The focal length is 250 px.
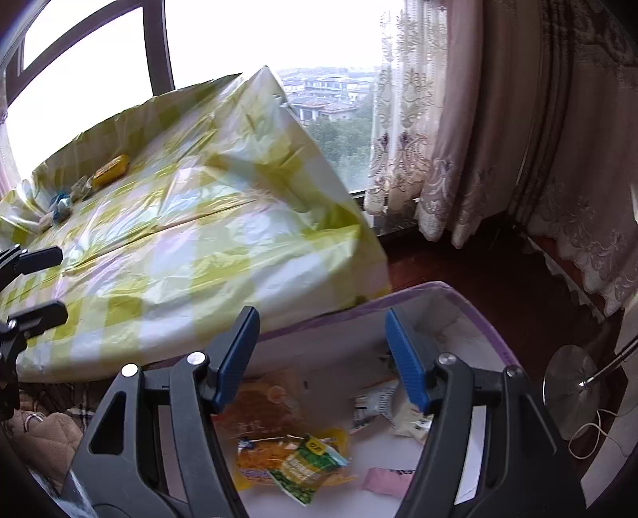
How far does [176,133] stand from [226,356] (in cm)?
59.0

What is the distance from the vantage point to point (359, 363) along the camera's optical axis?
0.819 feet

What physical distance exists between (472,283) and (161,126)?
4.227 feet

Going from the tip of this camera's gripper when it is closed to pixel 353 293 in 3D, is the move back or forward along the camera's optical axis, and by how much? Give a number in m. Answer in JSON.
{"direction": "forward", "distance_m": 0.064}

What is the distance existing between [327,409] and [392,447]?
0.085 metres

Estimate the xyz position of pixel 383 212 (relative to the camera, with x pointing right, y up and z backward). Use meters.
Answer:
(0.264, 0.157, -1.037)

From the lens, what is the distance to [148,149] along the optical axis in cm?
47.2

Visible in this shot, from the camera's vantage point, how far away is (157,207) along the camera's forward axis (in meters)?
0.300

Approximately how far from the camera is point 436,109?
746 millimetres

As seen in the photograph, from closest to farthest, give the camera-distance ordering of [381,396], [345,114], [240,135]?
[381,396], [240,135], [345,114]

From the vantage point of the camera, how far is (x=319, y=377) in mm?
236

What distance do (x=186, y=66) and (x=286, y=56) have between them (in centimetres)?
32.4

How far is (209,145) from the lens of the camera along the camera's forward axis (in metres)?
0.368

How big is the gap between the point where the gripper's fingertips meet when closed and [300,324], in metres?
0.072

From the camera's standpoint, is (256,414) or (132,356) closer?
(132,356)

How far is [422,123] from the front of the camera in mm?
794

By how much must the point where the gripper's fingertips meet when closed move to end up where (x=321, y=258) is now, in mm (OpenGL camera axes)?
(-2, 29, -66)

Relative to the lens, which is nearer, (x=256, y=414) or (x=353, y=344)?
(x=256, y=414)

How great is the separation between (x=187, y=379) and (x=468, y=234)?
106.6 cm

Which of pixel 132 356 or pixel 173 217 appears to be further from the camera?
pixel 173 217

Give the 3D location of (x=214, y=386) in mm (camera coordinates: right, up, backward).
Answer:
(-37, -48, -69)

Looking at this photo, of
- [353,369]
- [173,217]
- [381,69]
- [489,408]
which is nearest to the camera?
[489,408]

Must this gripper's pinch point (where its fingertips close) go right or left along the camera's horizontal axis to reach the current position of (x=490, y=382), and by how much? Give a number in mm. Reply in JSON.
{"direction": "right", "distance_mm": 56}

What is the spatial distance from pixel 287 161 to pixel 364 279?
14.3cm

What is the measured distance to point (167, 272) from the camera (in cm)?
20.7

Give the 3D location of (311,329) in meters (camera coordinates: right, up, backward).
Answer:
(-0.010, -0.069, -0.200)

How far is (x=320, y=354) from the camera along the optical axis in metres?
0.235
